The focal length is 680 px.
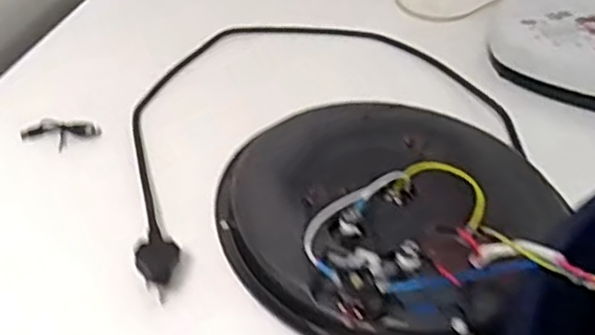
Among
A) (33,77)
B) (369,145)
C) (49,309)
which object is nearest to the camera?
(49,309)

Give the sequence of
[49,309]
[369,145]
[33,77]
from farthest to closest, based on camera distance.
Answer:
1. [33,77]
2. [369,145]
3. [49,309]

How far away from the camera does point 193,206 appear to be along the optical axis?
0.554m

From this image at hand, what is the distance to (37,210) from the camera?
544 millimetres

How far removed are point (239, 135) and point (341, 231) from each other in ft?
0.494

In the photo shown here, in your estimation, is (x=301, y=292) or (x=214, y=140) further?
(x=214, y=140)

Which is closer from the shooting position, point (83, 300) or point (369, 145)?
point (83, 300)

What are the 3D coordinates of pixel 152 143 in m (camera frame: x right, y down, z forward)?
(-0.129, -0.020, 0.602)

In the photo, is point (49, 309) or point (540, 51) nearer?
point (49, 309)

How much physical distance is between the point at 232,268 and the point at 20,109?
27.2 cm

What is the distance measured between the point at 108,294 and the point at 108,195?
0.099 m

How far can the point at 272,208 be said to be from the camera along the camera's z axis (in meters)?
0.522

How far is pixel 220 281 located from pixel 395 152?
181 mm

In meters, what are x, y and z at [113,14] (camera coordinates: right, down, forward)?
(-0.219, -0.183, 0.784)

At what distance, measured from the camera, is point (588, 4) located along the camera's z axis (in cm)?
87.0

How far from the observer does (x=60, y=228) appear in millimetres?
534

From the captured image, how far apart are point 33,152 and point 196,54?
21.2cm

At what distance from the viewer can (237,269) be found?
51.6 centimetres

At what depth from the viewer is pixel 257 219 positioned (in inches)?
20.39

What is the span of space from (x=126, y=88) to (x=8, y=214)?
0.183 metres

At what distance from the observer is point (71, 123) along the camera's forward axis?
0.605m

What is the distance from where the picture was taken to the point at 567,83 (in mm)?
703

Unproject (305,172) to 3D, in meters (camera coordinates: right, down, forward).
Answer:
(0.004, 0.003, 0.565)
